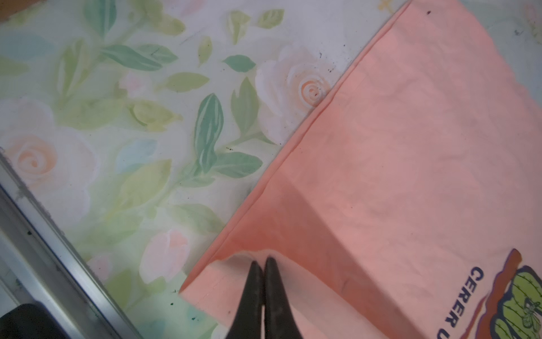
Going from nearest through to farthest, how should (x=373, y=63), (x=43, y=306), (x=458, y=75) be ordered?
1. (x=43, y=306)
2. (x=373, y=63)
3. (x=458, y=75)

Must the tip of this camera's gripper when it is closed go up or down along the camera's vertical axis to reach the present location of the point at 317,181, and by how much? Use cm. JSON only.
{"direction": "up", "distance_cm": 3.5}

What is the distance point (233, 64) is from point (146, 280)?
7.32 inches

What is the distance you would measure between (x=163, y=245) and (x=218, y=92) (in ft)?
0.424

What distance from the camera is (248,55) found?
0.178m

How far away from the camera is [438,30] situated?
220 millimetres

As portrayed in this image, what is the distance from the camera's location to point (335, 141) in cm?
18.7

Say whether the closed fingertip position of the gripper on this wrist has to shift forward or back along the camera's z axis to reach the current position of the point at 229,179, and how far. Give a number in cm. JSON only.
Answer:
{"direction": "forward", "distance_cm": 7.4}

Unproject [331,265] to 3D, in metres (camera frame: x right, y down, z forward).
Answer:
(0.062, 0.089, 0.178)

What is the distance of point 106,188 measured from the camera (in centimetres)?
15.1

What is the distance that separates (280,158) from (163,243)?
0.119 meters

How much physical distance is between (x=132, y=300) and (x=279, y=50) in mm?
236

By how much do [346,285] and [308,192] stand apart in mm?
89

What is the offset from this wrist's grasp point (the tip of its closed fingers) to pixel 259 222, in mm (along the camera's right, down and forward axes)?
(-4, -2, 75)

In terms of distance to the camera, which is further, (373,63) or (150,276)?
(373,63)

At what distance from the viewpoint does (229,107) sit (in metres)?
0.172

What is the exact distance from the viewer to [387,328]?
0.601 ft

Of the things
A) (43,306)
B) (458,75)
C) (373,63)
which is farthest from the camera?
(458,75)

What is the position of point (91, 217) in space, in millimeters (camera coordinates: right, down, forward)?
(-134, 39, 148)

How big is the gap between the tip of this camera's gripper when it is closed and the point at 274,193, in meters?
0.084

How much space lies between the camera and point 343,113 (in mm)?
189

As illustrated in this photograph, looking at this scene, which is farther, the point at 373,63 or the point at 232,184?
the point at 373,63

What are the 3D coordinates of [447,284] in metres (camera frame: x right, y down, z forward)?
(0.191, 0.118, 0.198)

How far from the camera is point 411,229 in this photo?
0.641 ft

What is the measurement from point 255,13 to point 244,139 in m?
0.114

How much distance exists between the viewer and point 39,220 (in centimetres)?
14.3

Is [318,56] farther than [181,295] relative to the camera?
Yes
